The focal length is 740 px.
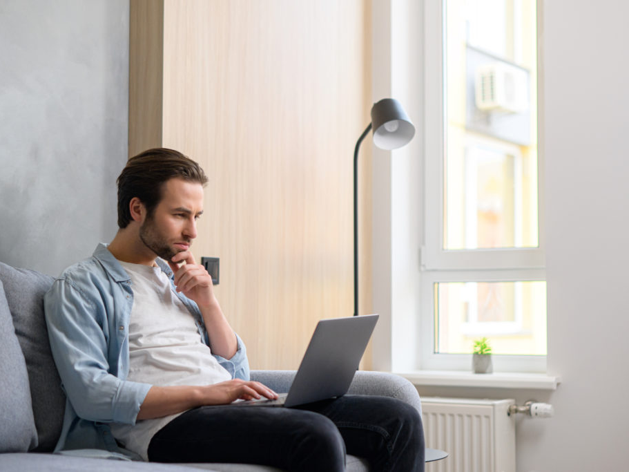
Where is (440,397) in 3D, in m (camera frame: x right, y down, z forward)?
(0.55, 0.70, 3.20)

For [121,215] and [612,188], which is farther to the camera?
[612,188]

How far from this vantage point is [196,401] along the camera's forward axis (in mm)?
1545

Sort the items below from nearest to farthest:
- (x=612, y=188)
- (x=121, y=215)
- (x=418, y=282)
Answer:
(x=121, y=215) < (x=612, y=188) < (x=418, y=282)

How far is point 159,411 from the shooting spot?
151 centimetres

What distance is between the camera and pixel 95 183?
209cm

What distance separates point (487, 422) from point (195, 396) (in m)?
1.71

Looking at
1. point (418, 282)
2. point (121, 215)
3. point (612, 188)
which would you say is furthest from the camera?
point (418, 282)

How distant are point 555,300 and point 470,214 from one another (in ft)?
2.12

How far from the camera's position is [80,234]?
203 centimetres

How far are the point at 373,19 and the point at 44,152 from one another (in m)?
2.01

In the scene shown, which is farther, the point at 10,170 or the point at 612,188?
the point at 612,188

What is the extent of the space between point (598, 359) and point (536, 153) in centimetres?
98

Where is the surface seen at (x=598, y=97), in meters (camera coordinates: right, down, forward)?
(1.17, -0.57, 3.05)

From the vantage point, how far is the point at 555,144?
10.2ft

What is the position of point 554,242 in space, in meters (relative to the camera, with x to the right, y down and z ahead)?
(1.00, 0.03, 3.06)

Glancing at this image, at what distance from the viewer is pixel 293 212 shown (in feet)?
9.43

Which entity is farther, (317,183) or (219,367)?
(317,183)

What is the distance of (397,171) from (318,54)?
0.66 meters

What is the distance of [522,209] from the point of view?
3.40m

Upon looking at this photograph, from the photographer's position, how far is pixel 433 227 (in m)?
3.51

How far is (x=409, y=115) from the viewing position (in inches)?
139

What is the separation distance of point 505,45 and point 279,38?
4.04 feet
